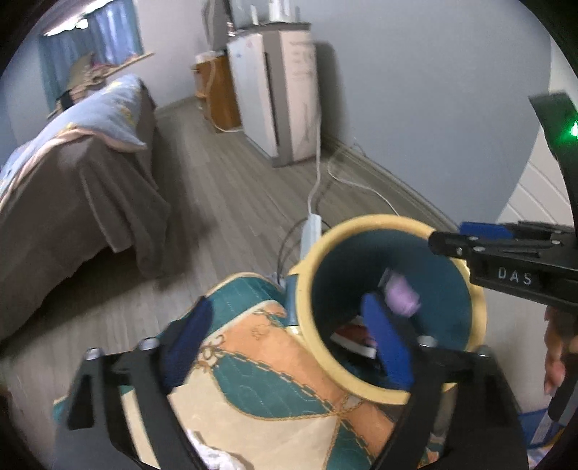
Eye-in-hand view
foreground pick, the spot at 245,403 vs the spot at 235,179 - The spot at 245,403
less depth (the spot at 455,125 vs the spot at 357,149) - The spot at 455,125
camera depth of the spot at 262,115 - 0.750 meters
